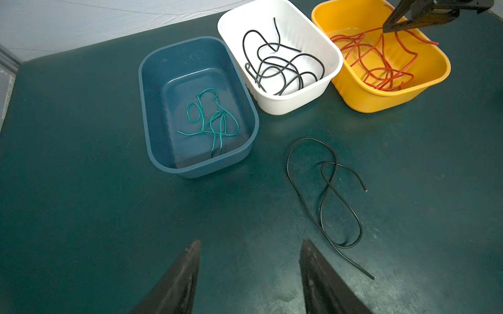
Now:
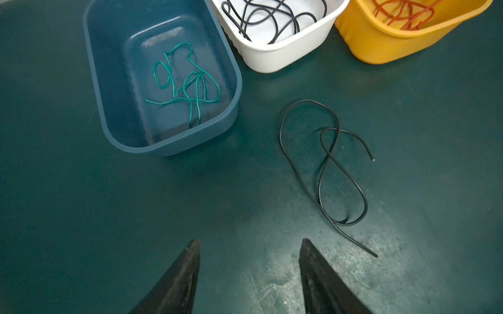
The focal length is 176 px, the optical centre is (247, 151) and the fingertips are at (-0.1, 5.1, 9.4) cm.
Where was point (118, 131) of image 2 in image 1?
[158, 155]
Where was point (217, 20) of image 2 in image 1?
[240, 75]
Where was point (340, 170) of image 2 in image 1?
[339, 198]
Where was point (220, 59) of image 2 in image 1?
[239, 102]
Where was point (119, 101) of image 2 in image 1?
[157, 129]
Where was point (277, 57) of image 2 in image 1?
[285, 104]
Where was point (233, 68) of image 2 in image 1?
[252, 112]
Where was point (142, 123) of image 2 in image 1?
[172, 150]
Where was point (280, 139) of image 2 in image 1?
[287, 169]
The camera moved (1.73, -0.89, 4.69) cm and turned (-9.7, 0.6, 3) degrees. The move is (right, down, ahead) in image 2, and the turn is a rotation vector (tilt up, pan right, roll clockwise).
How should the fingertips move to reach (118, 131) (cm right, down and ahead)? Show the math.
In image 1: (158, 155)
Lens distortion: small
Without the rotation = (158, 155) rotated by (9.7, -0.6, -3) degrees = (154, 130)
Parallax in x = 154 − 118 = 36 px
Pixels from centre = 154 − 247 = -93 px
Depth = (focal length × move right − pixels from centre × move ahead) / parallax = (176 × 1.73 − (-93) × 4.69) / 36 = (304.48 − (-436.17)) / 36 = 740.65 / 36 = 20.6 cm
Right of the camera ≈ -15.2 cm
Down from the camera ≈ -2.1 cm
From the fingertips = (right, down, depth) − fingertips = (-15.2, -2.1, 20.6) − (-0.1, 5.1, 9.4) = (-15.1, -7.2, 11.2) cm
Between the fingers? no
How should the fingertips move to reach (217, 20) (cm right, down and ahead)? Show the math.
In image 1: (240, 75)
Lens distortion: small
Without the rotation = (240, 75) rotated by (9.7, -0.6, -3) degrees = (232, 37)
Parallax in y = 37 − 20 = 17 px
Pixels from centre = 37 − 151 = -114 px
Depth = (focal length × move down − pixels from centre × move ahead) / parallax = (176 × (-0.89) − (-114) × 4.69) / 17 = (-156.64 − (-534.66)) / 17 = 378.02 / 17 = 22.2 cm
Right of the camera ≈ -3.8 cm
Down from the camera ≈ -15.5 cm
From the fingertips = (right, down, depth) − fingertips = (-3.8, -15.5, 22.2) − (-0.1, 5.1, 9.4) = (-3.7, -20.6, 12.8) cm
Between the fingers? no
